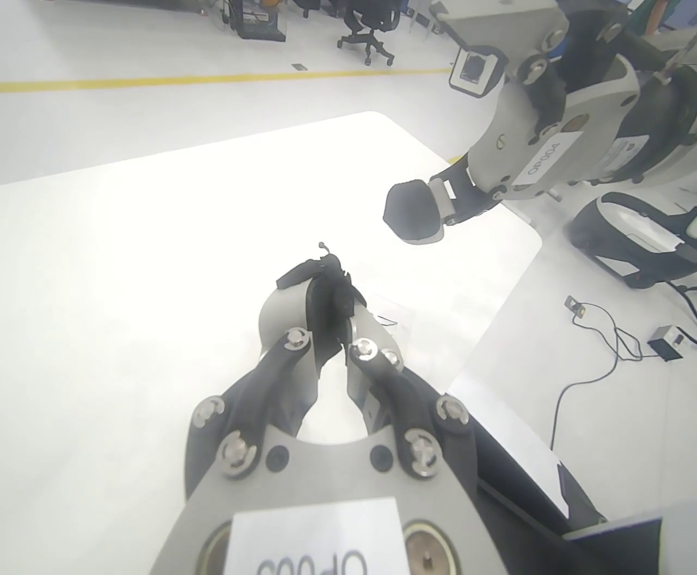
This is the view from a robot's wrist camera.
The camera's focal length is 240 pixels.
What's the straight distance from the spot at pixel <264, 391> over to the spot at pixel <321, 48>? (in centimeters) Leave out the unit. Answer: 367.1
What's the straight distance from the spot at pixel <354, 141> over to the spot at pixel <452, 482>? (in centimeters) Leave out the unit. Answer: 68.7
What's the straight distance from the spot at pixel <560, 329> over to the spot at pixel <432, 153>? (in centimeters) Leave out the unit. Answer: 138.8
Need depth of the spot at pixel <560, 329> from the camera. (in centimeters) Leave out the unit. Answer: 139.3
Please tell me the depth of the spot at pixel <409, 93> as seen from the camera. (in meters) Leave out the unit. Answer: 2.645
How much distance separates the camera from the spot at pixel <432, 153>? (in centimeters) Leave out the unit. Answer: 68.0
